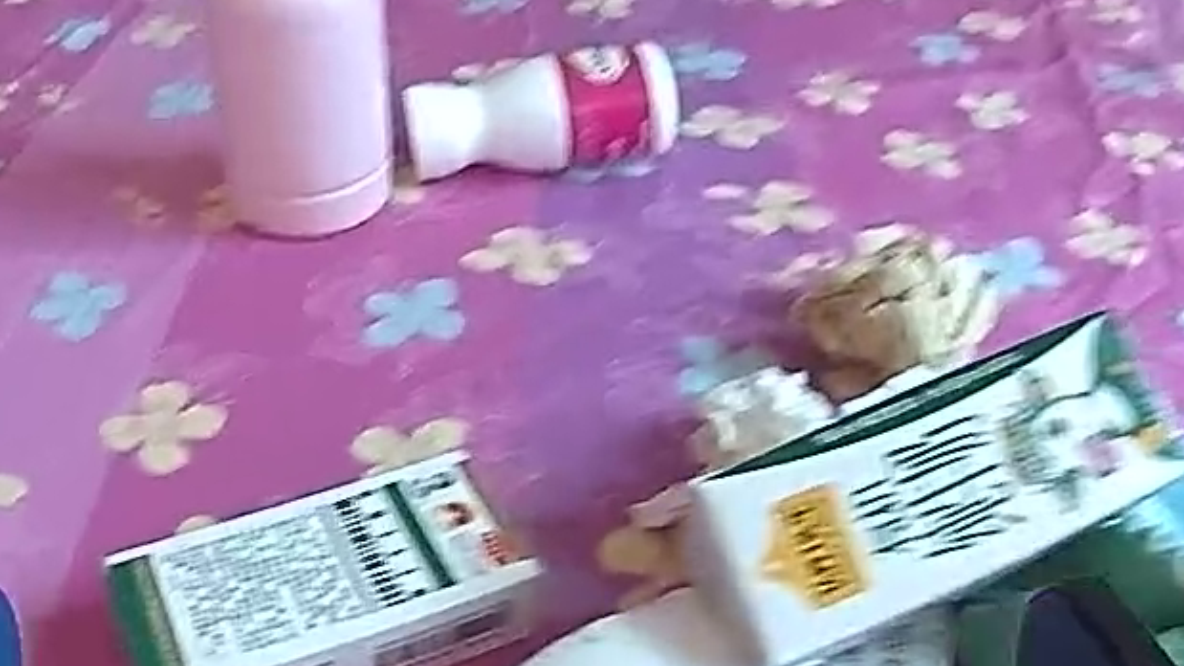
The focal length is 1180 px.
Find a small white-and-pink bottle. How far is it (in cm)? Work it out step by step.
Position in the image: (544, 113)
Edges: (399, 131), (677, 98)
Size in pixels = sqrt((677 - 399)**2 + (131 - 98)**2) = 280 px
Physical size ~ 11.4 cm
Depth = focal length * physical size / size in pixels = 1180 * 11.4 / 280 = 48.0 cm
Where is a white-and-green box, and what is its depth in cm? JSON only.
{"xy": [324, 601], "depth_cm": 27.7}
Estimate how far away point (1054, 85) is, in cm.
58.6
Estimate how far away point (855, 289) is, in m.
0.375
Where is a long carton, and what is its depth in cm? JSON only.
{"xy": [917, 506], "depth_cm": 25.0}
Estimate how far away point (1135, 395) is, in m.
0.258
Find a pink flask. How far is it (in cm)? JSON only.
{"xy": [295, 27], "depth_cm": 40.6}
